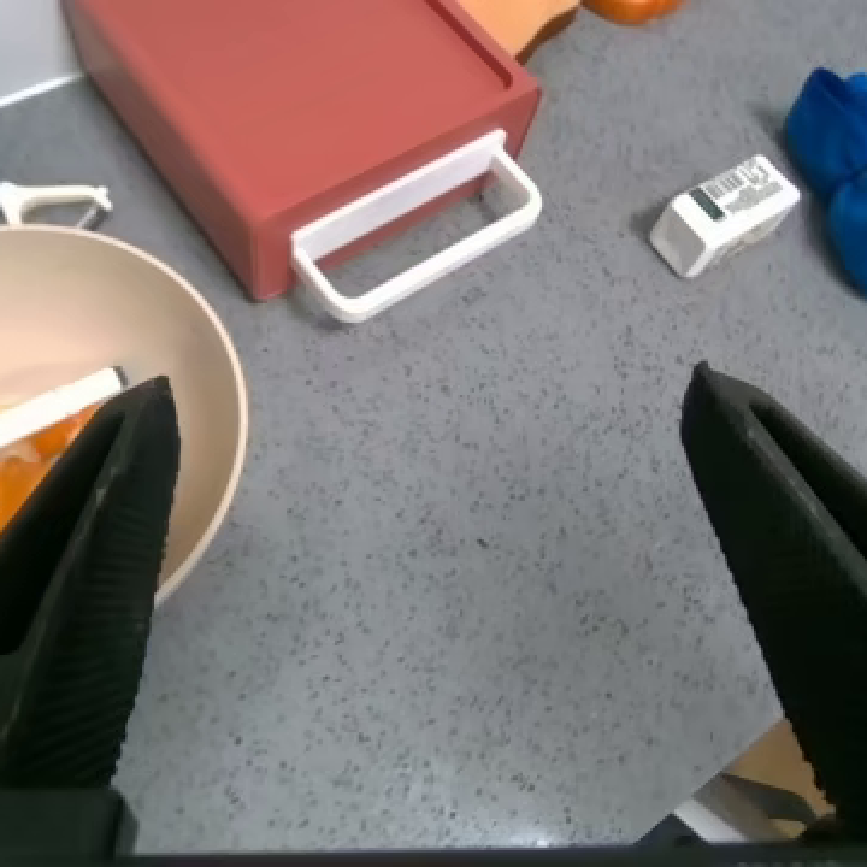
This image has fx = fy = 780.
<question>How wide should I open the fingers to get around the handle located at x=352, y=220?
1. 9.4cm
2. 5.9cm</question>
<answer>2</answer>
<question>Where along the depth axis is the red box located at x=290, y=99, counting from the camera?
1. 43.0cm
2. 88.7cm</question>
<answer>1</answer>
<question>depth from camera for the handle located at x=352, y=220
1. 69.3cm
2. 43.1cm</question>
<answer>2</answer>
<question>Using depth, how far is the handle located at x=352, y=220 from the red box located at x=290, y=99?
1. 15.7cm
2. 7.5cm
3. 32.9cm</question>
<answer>2</answer>
